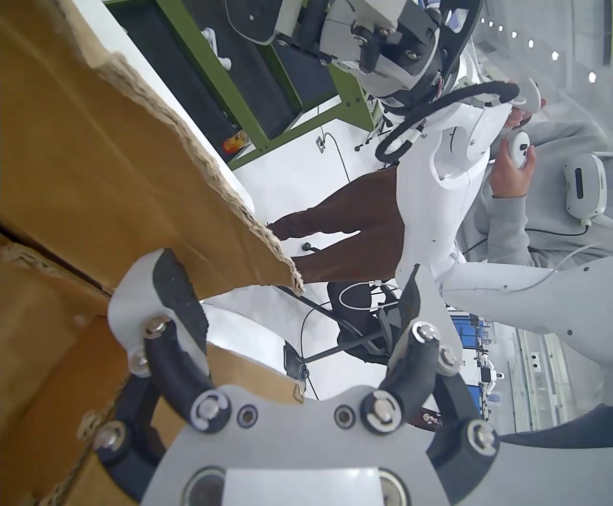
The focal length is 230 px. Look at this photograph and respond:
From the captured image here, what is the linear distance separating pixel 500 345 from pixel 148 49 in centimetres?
579.7

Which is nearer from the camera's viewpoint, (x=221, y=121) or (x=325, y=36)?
(x=325, y=36)

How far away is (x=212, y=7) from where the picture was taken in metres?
0.64

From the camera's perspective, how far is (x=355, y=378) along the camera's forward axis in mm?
1988

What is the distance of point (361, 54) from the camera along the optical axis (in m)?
0.13

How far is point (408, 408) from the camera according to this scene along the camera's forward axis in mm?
62

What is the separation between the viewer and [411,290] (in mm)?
105

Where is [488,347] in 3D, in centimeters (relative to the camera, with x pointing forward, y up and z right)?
(403.4, -170.9, 351.4)

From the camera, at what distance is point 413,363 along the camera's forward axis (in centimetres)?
7.3

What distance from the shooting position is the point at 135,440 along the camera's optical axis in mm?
64

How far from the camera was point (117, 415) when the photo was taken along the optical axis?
0.227 ft

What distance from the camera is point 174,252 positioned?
108 millimetres

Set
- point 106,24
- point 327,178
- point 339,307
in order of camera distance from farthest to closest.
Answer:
point 327,178, point 339,307, point 106,24

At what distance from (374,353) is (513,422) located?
14.803ft

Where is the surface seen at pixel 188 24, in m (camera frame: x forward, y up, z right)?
(0.553, 0.606, -0.289)

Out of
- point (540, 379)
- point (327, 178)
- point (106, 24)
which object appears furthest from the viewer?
point (540, 379)

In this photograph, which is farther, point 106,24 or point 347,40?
point 106,24

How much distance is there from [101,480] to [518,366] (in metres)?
5.59

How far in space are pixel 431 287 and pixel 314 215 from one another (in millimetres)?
923

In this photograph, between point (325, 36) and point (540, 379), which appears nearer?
point (325, 36)

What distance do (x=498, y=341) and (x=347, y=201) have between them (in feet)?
16.35

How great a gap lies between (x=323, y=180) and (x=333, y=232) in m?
1.17

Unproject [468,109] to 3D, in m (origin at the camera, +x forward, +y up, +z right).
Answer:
(0.193, 0.130, 0.152)
